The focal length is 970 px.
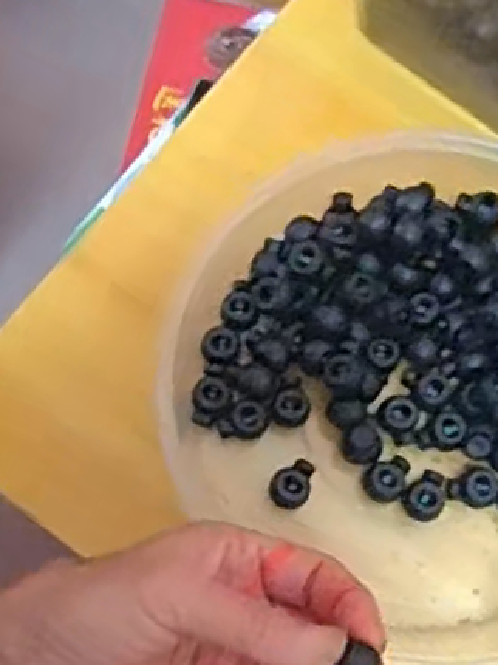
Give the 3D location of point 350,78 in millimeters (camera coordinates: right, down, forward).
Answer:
(53, -133, 550)

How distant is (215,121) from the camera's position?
490mm

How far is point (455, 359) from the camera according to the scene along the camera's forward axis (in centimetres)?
44.0

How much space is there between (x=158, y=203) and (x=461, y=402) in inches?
6.59

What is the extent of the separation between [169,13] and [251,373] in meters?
0.538

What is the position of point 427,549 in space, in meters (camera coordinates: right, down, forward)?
(0.079, 0.096, 0.424)

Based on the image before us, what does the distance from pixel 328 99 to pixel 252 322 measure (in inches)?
6.42

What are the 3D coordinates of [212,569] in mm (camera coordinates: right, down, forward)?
(-11, 75, 301)

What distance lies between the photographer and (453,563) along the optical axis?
421mm

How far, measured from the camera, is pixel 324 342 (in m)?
0.425

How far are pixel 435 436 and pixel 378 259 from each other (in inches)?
3.29

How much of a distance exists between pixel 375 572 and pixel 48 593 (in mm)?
187

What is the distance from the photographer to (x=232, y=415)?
16.56 inches

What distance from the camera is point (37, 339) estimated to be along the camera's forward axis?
43.8 centimetres

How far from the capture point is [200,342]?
0.435 meters

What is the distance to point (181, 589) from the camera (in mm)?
272

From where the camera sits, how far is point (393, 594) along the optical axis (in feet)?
1.353

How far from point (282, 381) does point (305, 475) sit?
1.69 inches
